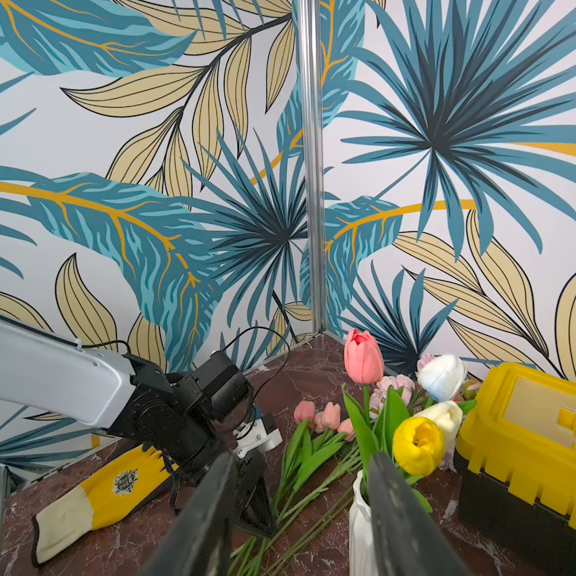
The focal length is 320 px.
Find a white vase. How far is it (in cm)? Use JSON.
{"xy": [357, 536], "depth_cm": 33.4}
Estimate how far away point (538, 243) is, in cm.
48.6
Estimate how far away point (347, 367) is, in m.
0.29
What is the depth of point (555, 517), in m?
0.34
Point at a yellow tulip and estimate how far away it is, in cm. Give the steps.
Pixel: (418, 435)
Edges: (393, 443), (444, 449)
Apparent size = √((444 - 393)² + (449 - 443)²) = 51 px
True size ≈ 3.3 cm
Distance = focal length · true size / apparent size = 320 · 3.3 / 51 = 20.7 cm
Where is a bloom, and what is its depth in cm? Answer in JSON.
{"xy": [306, 406], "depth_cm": 62.5}
